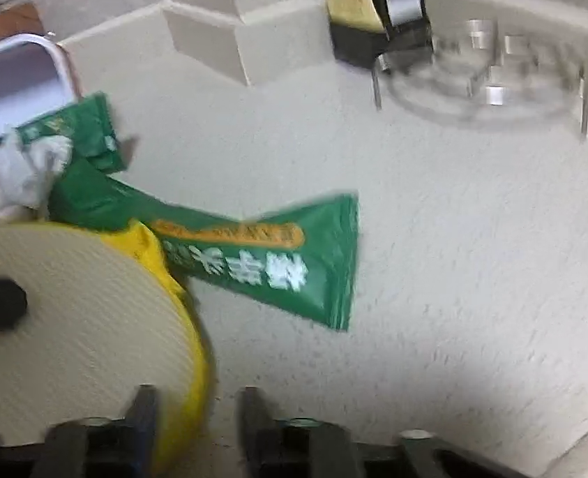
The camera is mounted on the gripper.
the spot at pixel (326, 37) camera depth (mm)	457
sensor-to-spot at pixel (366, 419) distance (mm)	179
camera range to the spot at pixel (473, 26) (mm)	402
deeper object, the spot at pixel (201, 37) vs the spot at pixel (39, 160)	spot at pixel (201, 37)
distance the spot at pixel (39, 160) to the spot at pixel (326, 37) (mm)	300
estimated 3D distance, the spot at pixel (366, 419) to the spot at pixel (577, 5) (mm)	356
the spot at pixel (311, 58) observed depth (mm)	460
